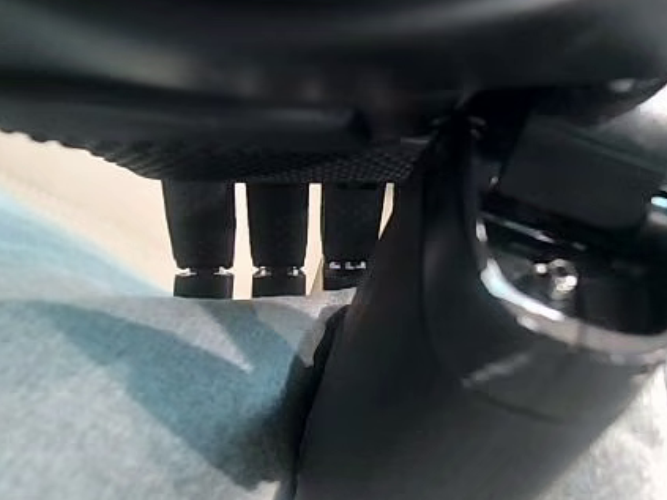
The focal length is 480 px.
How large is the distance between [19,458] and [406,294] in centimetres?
6.9

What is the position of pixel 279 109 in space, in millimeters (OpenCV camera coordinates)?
(-7, -19, 62)

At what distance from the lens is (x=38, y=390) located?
8.6 centimetres

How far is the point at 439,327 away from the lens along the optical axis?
6.8 cm

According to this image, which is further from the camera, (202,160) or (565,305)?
(202,160)

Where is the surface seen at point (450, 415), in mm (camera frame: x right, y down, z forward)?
(18, 25, 73)

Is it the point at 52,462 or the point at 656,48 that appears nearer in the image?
the point at 656,48

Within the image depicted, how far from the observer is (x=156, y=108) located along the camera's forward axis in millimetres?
62

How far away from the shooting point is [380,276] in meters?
0.079

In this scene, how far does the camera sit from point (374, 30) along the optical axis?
0.052 meters

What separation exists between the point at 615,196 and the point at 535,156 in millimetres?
12

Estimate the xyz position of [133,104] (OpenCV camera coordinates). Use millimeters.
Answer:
(-26, -19, 62)

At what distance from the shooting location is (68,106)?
0.204 ft

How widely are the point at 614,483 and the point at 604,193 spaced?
2.51 inches

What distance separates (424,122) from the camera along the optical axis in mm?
70

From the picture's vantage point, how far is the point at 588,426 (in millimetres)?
67

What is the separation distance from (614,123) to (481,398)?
0.041m

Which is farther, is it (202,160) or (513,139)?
(202,160)

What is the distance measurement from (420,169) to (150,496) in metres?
0.074

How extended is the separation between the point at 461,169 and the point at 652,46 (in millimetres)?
26

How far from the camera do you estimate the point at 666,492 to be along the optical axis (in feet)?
0.314
